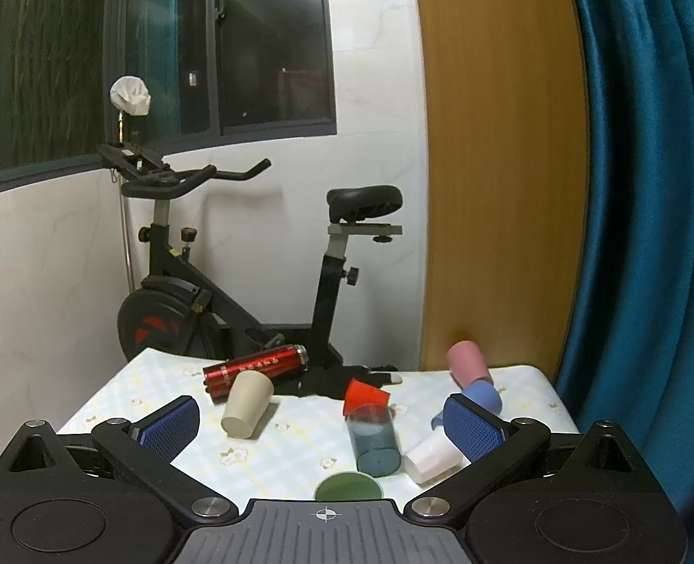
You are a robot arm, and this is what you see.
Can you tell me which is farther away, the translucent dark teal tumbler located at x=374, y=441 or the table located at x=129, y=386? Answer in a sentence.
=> My answer is the table.
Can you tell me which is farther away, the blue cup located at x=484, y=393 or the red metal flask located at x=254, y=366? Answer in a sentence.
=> My answer is the red metal flask.
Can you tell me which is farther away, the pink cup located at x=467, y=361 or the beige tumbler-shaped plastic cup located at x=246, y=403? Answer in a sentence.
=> My answer is the pink cup.
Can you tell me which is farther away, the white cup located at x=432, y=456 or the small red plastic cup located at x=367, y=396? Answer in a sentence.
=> My answer is the small red plastic cup.
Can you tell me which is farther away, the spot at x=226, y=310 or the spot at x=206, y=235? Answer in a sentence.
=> My answer is the spot at x=206, y=235.
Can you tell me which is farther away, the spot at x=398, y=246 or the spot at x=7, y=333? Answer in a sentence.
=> My answer is the spot at x=398, y=246.
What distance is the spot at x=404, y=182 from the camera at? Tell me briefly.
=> Close to 119.4 cm.
